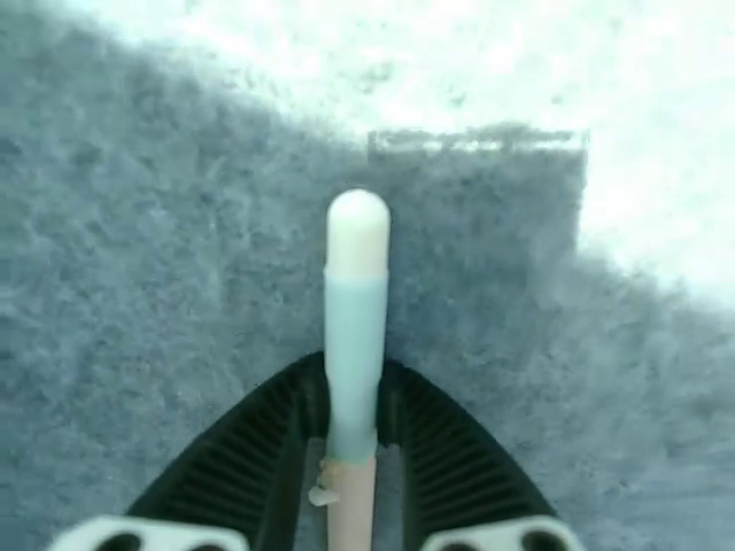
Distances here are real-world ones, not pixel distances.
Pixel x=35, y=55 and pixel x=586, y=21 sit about 9.6 cm from each other.
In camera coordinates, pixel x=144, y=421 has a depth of 14.6 cm.
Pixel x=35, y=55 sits 9.4 cm from the camera.
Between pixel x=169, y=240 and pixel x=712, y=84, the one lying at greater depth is pixel x=169, y=240.
